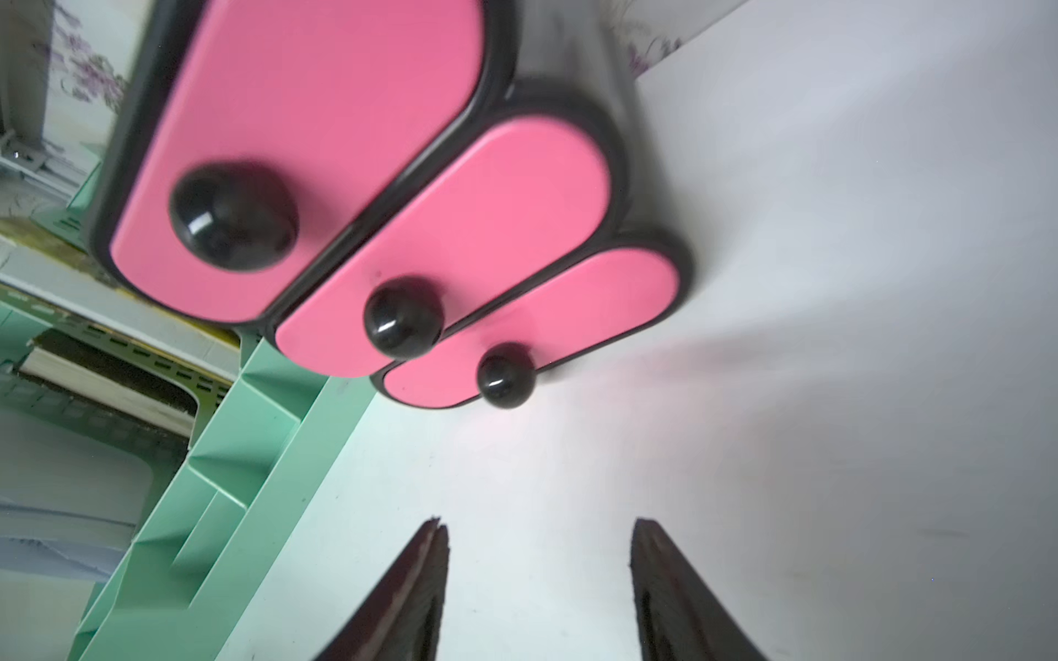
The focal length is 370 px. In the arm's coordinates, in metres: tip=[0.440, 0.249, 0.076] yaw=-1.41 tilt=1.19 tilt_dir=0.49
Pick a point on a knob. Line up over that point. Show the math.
Knob: at (233, 212)
Where the gripper would land: (650, 563)
Offset right in the image: about -0.035 m
Offset up in the image: about 0.064 m
Image right, in the arm's axes = (cos(yaw), sin(yaw)) = (cos(-1.41), sin(-1.41)) = (0.160, -0.987)
Image up, in the arm's axes = (-sin(yaw), cos(yaw)) = (0.987, 0.160)
Move = offset right * image right + offset up * image up = -0.035 * (0.160, -0.987) + 0.064 * (0.987, 0.160) = (0.058, 0.045) m
Goal = tip + move = (0.440, 0.249) + (0.058, 0.045) = (0.498, 0.294) m
Length of the move = sqrt(0.058^2 + 0.045^2) = 0.073 m
Lined up already (within 0.02 m)? 0.073 >= 0.02, so no
